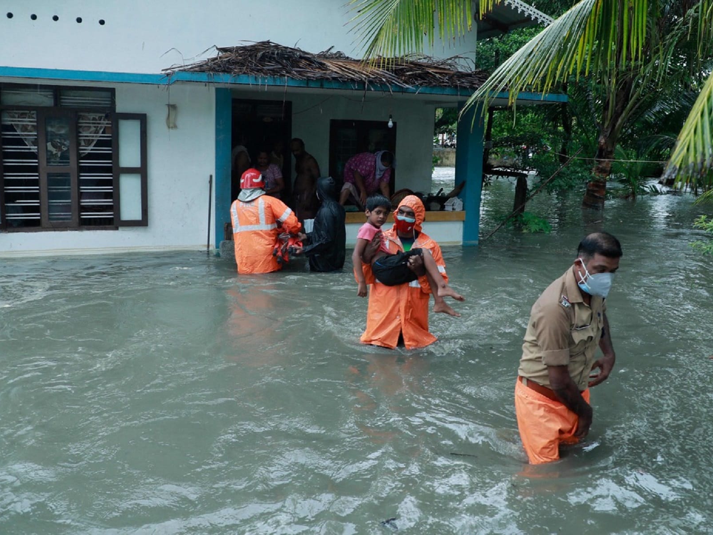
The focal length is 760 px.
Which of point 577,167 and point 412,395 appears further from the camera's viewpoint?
point 577,167

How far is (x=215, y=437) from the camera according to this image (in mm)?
5259

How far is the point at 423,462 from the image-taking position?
489 cm

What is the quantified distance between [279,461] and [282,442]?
0.95ft

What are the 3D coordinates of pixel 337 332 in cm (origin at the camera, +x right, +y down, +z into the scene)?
(-19, 67, 778)

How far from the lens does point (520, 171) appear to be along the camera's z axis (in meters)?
15.6

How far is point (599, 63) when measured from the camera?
239 inches

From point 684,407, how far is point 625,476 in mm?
1567

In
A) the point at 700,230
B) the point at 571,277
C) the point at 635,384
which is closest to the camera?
the point at 571,277

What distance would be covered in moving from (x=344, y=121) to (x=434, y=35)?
2883 millimetres

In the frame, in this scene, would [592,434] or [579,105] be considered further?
[579,105]

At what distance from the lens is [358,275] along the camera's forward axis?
6774mm

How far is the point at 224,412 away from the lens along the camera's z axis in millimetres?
5689

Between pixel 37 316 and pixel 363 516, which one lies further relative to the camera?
pixel 37 316

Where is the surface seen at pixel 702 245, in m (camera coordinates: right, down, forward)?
(4.34, -0.27, 9.46)

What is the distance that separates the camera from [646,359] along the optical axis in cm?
709

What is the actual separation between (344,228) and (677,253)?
6164 mm

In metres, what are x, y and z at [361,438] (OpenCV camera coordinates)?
(0.03, 1.19, 5.28)

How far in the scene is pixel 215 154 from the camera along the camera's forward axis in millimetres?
11655

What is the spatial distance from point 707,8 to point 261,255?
648cm

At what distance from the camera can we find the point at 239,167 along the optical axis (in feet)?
40.7

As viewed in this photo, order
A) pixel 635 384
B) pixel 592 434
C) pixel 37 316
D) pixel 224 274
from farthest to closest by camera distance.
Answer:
pixel 224 274, pixel 37 316, pixel 635 384, pixel 592 434

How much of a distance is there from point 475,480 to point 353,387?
183 centimetres
